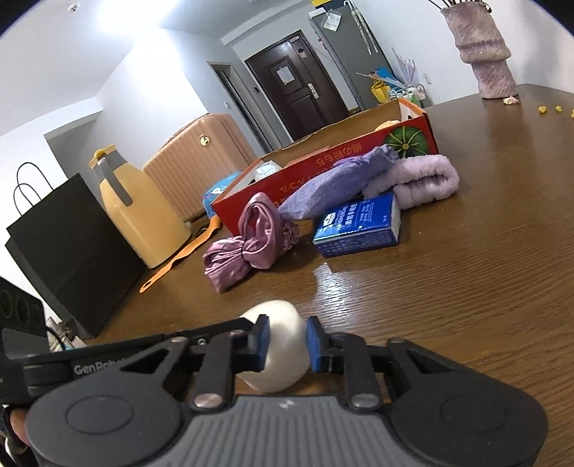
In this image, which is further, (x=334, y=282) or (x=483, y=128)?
(x=483, y=128)

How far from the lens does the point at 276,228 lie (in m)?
0.254

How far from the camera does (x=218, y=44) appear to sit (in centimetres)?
320.3

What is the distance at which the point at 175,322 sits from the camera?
0.311 m

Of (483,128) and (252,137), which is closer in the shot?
(483,128)

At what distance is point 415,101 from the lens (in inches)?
60.10

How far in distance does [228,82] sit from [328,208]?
4.075 meters

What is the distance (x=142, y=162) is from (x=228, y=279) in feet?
11.460

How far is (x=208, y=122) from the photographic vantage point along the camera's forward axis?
58.0 centimetres

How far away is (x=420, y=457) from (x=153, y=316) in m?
0.405

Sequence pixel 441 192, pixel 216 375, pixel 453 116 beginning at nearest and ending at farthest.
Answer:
1. pixel 216 375
2. pixel 441 192
3. pixel 453 116

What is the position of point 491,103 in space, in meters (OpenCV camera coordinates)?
(0.434, -0.334, 0.367)

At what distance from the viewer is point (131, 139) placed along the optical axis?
2.797m

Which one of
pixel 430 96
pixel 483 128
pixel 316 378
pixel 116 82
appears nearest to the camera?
pixel 316 378

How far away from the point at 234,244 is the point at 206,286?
0.084 meters

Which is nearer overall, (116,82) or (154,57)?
(154,57)

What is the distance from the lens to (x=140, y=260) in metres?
0.627

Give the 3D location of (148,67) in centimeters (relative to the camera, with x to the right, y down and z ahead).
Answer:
(-162.6, -224.4, 218.6)

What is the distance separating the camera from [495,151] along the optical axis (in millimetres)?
233

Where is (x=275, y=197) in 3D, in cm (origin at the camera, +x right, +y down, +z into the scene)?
(-1.7, -8.5, 35.5)

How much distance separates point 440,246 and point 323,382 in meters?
0.133

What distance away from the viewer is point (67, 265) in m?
0.440

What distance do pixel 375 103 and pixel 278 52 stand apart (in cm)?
243.7
